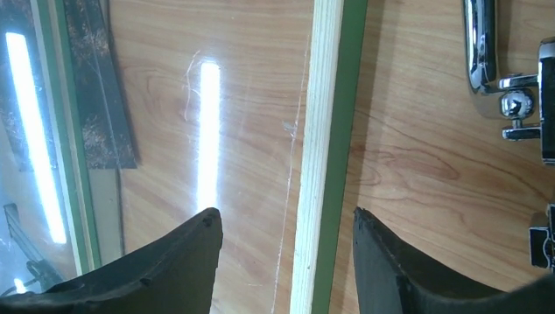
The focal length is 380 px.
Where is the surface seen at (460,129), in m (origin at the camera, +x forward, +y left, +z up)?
(0.151, -0.075, 0.012)

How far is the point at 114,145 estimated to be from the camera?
36.5 centimetres

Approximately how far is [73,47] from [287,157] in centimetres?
26.9

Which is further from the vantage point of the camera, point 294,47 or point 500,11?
point 294,47

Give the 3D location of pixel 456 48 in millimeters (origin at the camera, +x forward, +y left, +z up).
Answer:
(146, -71, 43)

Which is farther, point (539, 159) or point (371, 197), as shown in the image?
point (371, 197)

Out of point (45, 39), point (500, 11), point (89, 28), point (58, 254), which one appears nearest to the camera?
point (500, 11)

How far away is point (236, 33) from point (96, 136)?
0.226 m

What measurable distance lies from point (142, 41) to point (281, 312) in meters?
0.231

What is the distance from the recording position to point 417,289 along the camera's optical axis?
67 millimetres

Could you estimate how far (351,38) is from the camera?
0.553ft

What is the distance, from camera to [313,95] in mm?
176

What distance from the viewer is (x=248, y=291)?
10.90 inches

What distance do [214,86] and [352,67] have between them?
110 mm

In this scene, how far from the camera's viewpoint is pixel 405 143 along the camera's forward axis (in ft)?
0.552

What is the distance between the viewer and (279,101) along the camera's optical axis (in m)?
0.217

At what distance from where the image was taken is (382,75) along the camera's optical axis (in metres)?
0.170

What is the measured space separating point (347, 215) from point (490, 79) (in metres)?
0.099

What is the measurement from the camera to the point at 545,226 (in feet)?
0.342

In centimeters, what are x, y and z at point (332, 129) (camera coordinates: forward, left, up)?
(17.9, -2.6, 1.3)

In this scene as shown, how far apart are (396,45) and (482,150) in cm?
5.8

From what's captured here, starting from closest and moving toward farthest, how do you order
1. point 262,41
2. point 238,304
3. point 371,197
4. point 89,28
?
point 371,197
point 262,41
point 238,304
point 89,28

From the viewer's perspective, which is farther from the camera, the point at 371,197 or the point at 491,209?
the point at 371,197
